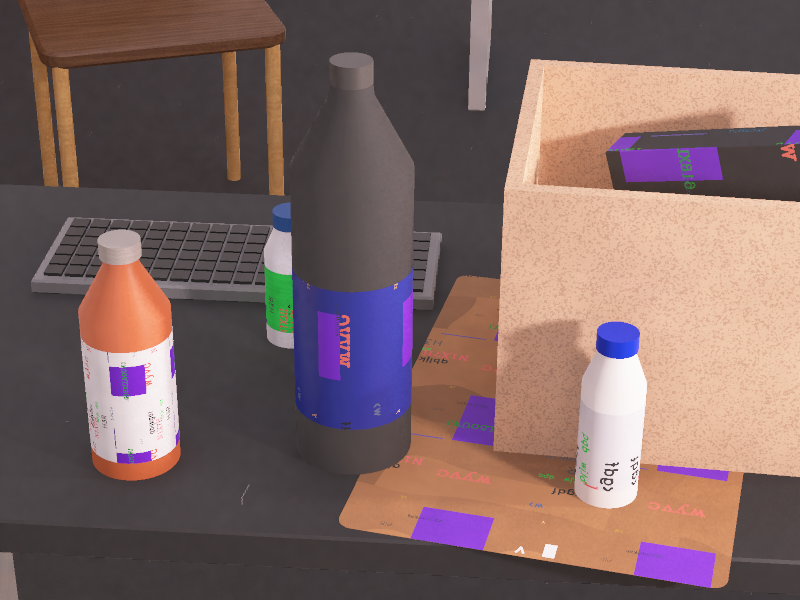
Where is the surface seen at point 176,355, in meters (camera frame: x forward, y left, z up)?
(1.402, 0.187, -0.046)

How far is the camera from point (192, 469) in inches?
49.46

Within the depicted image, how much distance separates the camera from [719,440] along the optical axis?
1248 mm

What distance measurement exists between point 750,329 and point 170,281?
53.9cm

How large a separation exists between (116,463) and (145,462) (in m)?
0.02

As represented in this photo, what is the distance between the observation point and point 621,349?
1.16 metres

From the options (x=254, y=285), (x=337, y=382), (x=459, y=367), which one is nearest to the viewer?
(x=337, y=382)

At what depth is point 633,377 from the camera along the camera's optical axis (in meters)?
1.17

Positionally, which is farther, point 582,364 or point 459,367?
point 459,367

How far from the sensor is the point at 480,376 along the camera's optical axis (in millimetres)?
1376

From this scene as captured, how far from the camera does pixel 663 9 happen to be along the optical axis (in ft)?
14.80

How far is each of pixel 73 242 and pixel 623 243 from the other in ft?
1.92

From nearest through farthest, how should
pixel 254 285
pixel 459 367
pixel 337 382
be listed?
pixel 337 382 < pixel 459 367 < pixel 254 285

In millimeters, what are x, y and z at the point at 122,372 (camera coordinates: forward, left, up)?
(1198, 198, -52)

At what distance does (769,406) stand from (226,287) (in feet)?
1.64

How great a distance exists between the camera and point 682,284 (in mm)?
1191

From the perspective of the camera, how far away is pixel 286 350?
4.629ft

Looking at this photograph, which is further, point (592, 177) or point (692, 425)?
point (592, 177)

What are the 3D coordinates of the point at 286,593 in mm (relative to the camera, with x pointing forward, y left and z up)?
(2333, 158, -409)

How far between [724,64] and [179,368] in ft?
9.87

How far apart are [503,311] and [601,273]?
78mm

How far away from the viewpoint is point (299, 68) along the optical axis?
4105 millimetres
